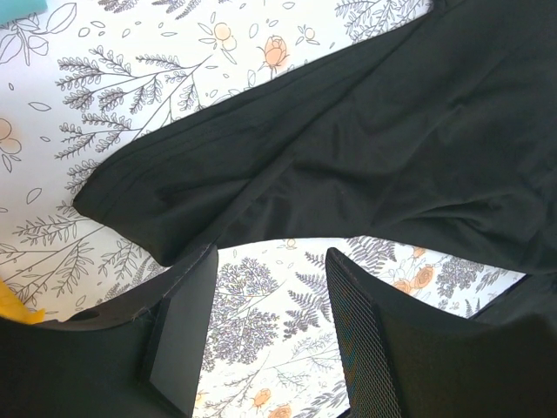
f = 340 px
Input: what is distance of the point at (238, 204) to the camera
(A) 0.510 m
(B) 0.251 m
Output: B
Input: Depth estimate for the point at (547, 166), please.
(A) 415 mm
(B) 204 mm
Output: A
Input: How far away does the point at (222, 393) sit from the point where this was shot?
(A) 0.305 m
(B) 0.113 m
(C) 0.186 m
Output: A
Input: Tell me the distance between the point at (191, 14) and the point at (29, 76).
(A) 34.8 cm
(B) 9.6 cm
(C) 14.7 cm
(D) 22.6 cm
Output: B
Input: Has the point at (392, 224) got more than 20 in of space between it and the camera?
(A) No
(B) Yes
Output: A
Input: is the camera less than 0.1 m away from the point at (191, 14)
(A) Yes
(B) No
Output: B
